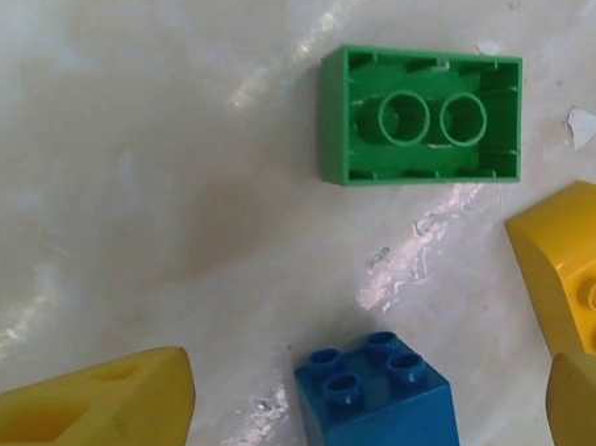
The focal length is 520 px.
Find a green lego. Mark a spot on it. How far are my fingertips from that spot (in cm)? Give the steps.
Where the fingertips would meet: at (370, 377), depth: about 9.4 cm
Green lego: at (408, 117), depth: about 13.0 cm
Ahead = object depth - fingertip depth = 13.0 - 9.4 = 3.6 cm
Right of the fingertips: about 1.0 cm
Down from the fingertips: about -5.2 cm
Straight-line distance = sqrt(ahead^2 + right^2 + down^2) = sqrt(3.6^2 + 1.0^2 + (-5.2)^2) = 6.4 cm
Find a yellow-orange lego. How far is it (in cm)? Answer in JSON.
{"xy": [578, 244], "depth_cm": 14.9}
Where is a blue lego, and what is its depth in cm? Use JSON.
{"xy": [376, 404], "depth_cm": 11.9}
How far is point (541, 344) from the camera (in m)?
0.17
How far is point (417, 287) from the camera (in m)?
0.15
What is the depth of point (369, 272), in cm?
14.5
